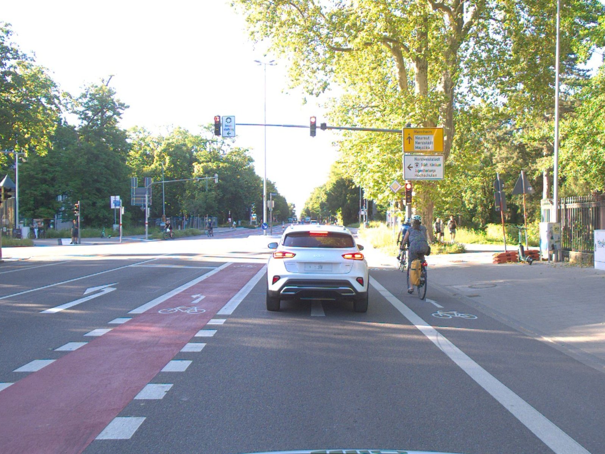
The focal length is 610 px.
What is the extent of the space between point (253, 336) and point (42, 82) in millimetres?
20385

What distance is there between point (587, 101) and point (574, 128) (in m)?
1.13

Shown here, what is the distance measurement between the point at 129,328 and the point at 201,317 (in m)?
1.36

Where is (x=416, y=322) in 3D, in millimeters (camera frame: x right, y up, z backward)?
(1821, -1461, -9721)

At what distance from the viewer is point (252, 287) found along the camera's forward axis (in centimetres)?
1474

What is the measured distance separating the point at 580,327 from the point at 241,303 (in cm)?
600

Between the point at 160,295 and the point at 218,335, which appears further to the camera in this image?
the point at 160,295

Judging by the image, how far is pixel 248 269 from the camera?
1987cm

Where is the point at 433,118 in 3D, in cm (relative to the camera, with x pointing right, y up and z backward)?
(617, 486, -2857)

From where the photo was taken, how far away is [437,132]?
1037 inches

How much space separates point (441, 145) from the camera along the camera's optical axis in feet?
86.5

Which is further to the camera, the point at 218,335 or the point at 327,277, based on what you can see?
the point at 327,277

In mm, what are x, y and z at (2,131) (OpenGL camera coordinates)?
(-10749, 3260, -22341)

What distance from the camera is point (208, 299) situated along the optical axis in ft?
40.3

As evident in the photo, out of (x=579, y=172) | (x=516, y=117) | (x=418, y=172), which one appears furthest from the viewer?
(x=516, y=117)

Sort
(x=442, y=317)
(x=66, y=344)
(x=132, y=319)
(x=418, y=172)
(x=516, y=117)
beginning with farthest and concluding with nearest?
(x=516, y=117) → (x=418, y=172) → (x=442, y=317) → (x=132, y=319) → (x=66, y=344)

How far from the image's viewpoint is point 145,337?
326 inches

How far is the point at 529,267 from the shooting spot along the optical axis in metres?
18.2

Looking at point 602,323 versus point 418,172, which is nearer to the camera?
point 602,323

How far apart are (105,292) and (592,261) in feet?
45.2

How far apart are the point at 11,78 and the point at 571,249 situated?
21002mm

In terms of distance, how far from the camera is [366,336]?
8434 mm

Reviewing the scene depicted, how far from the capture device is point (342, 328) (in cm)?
912
